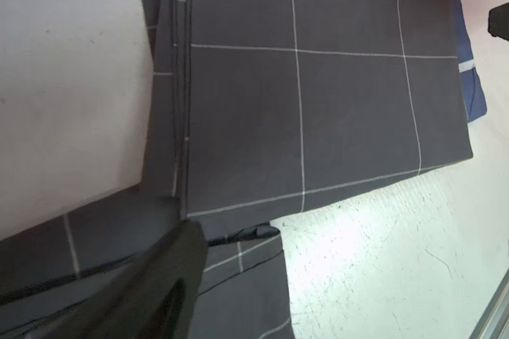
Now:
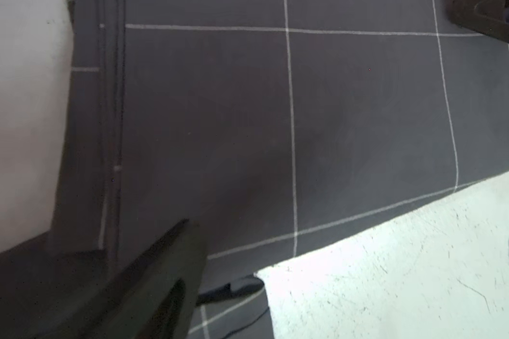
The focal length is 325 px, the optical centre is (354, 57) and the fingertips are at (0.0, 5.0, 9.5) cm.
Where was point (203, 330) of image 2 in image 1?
[238, 260]
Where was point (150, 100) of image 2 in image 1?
[206, 95]
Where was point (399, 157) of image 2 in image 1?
[376, 144]
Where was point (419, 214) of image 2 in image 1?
[393, 194]
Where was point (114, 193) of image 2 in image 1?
[184, 156]
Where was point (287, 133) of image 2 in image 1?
[297, 121]
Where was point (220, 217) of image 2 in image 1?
[251, 177]
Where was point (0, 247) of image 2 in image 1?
[107, 192]
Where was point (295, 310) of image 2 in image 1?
[300, 261]
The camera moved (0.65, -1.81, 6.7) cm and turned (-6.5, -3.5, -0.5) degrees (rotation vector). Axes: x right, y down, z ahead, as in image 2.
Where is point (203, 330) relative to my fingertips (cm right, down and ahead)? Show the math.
Match in image 1: (238, 260)
Lens distortion: small
Corrected for the turn = (238, 260) rotated by (6.5, 3.5, 0.5) degrees = (265, 208)
Parallax in y = 208 - 330 = -122 px
Pixels from centre = 208 - 57 = 151 px
Depth = (focal length * move down - pixels from centre * move ahead) / parallax = (325 * (-1.81) - 151 * 6.7) / (-122) = (-588.25 - 1011.7) / (-122) = -1599.95 / (-122) = 13.1 cm
Right of the camera ~ -6.1 cm
Down from the camera ~ 10.4 cm
From the fingertips = (right, down, depth) - fingertips = (-6.1, 10.4, 13.1) - (0.0, 5.0, 9.5) = (-6.1, 5.4, 3.6) cm
Is that point where the fingertips would close? no
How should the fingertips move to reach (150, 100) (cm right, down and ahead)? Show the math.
Match in image 1: (206, 95)
Lens distortion: small
Corrected for the turn = (206, 95) rotated by (6.5, 3.5, 0.5) degrees = (230, 56)
Parallax in x = 230 - 150 = 80 px
Pixels from centre = 230 - 354 = -124 px
Depth = (focal length * move right - pixels from centre * move ahead) / parallax = (325 * 0.65 - (-124) * 6.7) / 80 = (211.25 - (-830.8)) / 80 = 1042.05 / 80 = 13.0 cm
Right of the camera = (x - centre x) * depth / focal length = (150 - 354) * 13.0 / 325 = -8.2 cm
Down from the camera = (y - centre y) * depth / focal length = (100 - 57) * 13.0 / 325 = 1.7 cm
From the fingertips = (right, down, depth) - fingertips = (-8.2, 1.7, 13.0) - (0.0, 5.0, 9.5) = (-8.2, -3.3, 3.5) cm
Is that point where the fingertips would close? no
